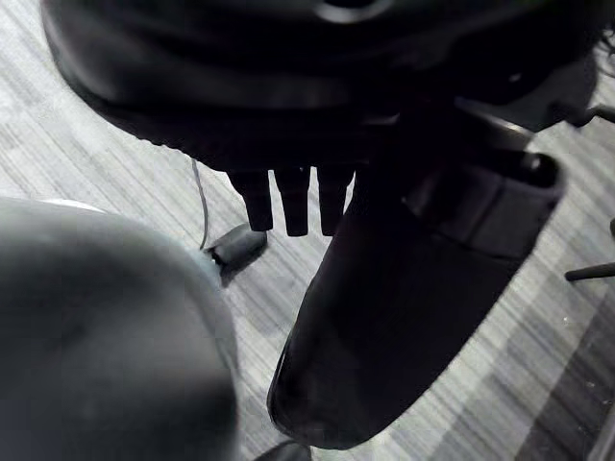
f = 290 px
Tell me which of the point at column 42, row 265 and the point at column 197, row 207 is more distant from the lens. Tell me briefly.
=> The point at column 197, row 207, I'd say.
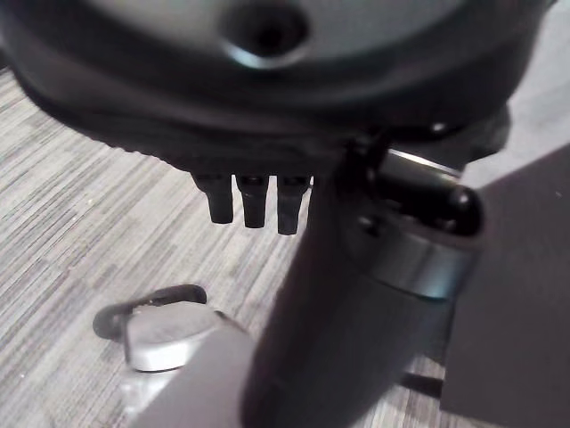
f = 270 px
Tell me which of the point at column 47, row 385 and the point at column 148, row 175 is more distant from the lens. Tell me briefly.
=> The point at column 148, row 175, I'd say.
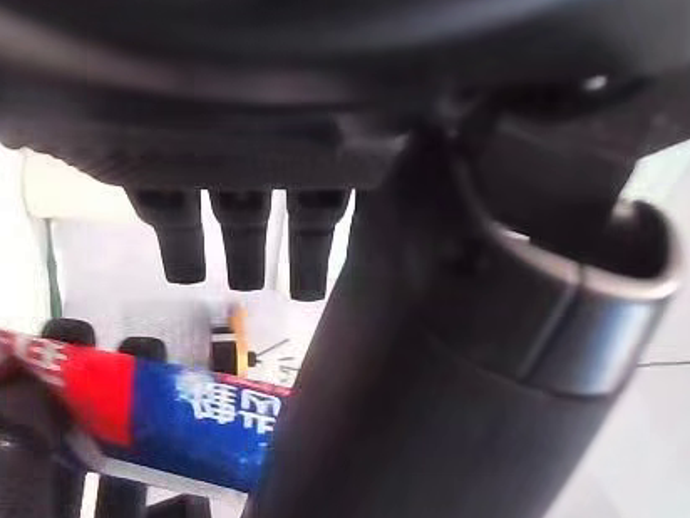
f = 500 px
Tell me which of the point at column 131, row 399 and the point at column 386, row 337 is more distant from the lens. Tell me briefly.
=> The point at column 131, row 399, I'd say.
